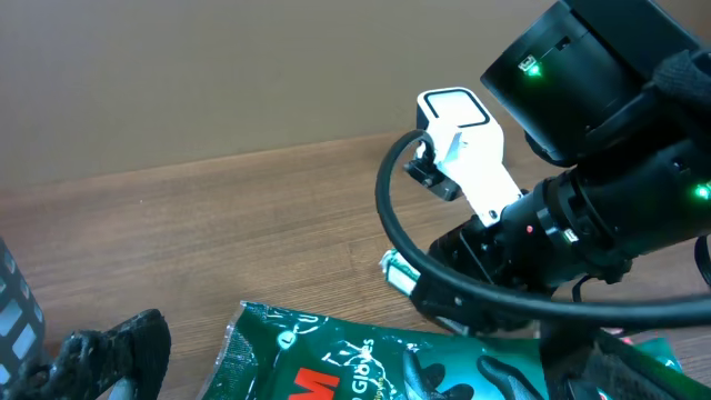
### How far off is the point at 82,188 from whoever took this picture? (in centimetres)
52.9 centimetres

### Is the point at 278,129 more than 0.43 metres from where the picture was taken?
yes

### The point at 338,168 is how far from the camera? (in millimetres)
532 millimetres

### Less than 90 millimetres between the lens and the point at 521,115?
no

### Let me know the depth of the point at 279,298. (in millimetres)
324 millimetres

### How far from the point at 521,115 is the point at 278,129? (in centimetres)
47.9 centimetres

